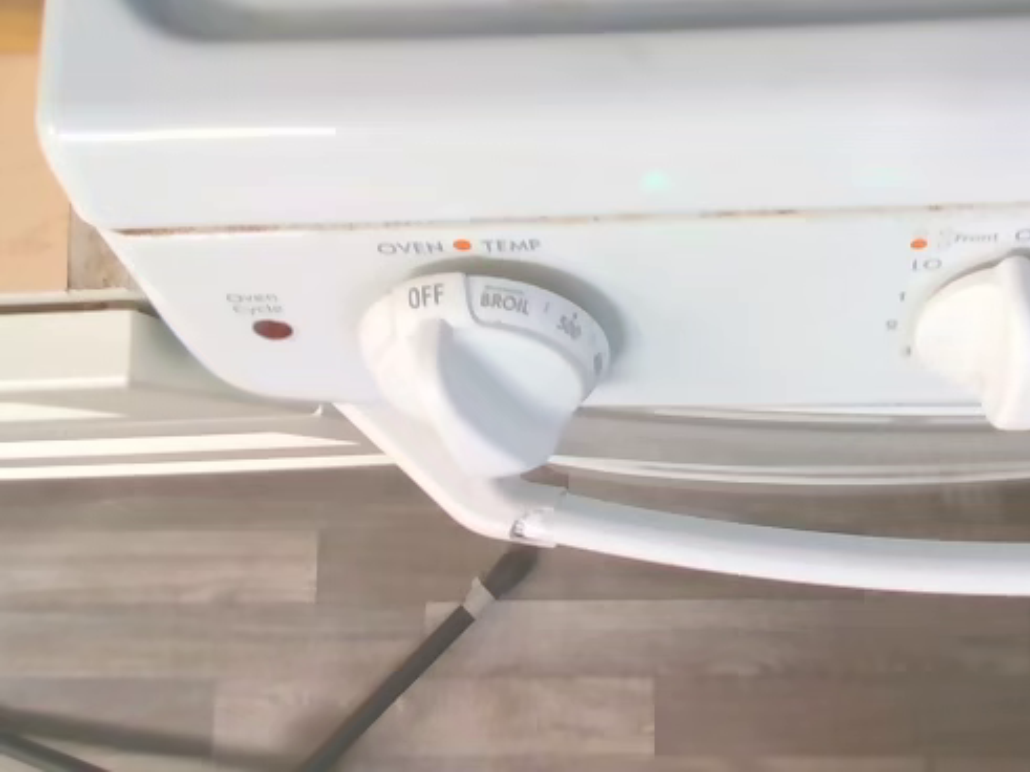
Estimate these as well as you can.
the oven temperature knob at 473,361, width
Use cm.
5.3 cm

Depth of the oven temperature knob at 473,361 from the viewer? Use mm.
294 mm

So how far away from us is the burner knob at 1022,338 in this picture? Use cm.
28.3 cm

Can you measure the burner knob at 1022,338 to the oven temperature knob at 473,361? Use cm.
12.6 cm

